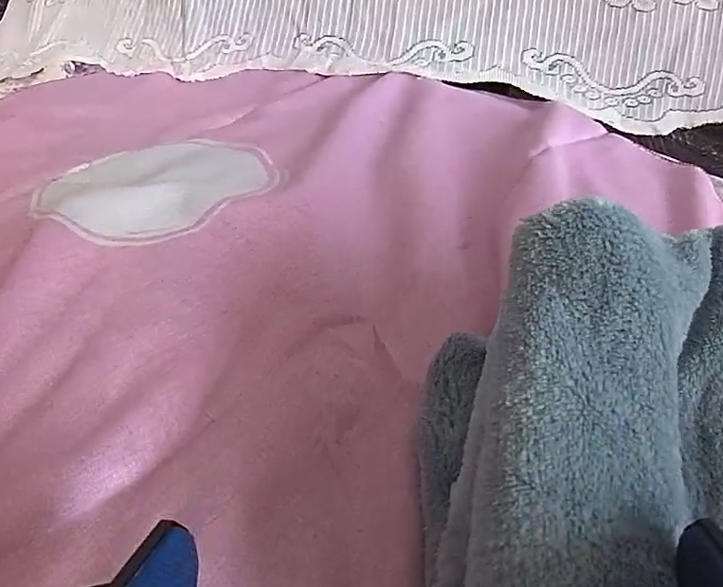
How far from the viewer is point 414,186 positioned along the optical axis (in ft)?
1.183

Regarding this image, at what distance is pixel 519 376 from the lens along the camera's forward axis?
0.123m

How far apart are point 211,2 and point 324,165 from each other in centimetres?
34.6

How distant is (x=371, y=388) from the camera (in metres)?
0.219

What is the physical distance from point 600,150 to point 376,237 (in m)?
0.229

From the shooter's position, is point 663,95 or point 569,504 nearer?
point 569,504

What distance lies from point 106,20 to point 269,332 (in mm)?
567

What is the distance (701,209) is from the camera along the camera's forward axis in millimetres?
374

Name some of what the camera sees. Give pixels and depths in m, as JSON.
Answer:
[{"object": "folded blue-grey fleece garment", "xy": [640, 503], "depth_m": 0.100}, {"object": "pink satin bedsheet", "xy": [62, 408], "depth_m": 0.197}]

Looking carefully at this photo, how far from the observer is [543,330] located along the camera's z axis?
0.129 meters

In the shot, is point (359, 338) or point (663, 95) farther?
point (663, 95)

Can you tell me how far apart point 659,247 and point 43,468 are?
0.209m

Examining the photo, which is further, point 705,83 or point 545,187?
point 705,83

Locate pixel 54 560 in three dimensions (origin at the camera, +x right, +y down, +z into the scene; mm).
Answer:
(-97, 77, 146)

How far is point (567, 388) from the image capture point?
0.119m

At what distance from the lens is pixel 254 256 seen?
0.282 meters

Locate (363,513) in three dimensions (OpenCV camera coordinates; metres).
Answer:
(0.000, 0.068, 0.172)

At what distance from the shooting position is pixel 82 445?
0.604 feet
